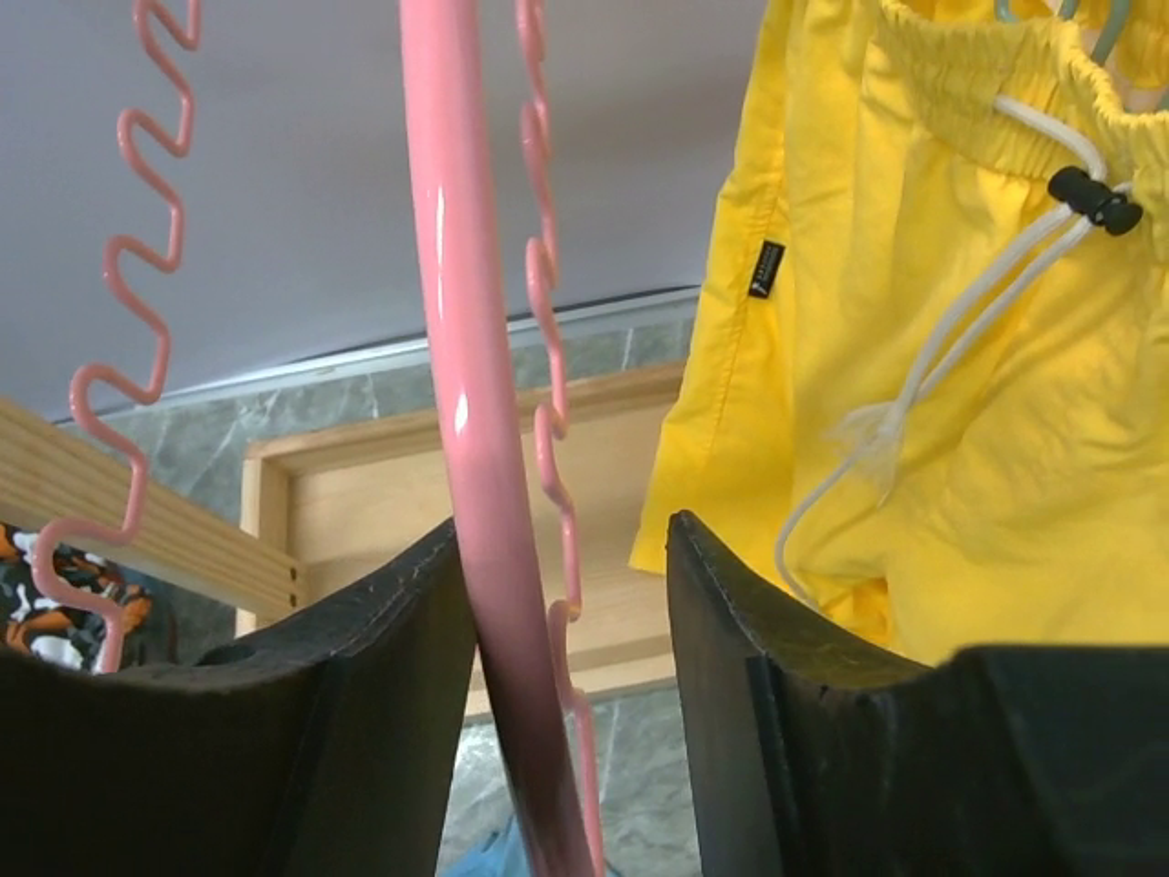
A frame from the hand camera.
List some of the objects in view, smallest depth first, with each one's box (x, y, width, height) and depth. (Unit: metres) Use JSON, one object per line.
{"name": "yellow shorts", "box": [632, 0, 537, 663], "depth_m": 0.292}
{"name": "black orange patterned cloth", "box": [0, 523, 175, 148], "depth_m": 0.462}
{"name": "wooden frame", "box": [0, 364, 683, 330], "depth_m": 0.592}

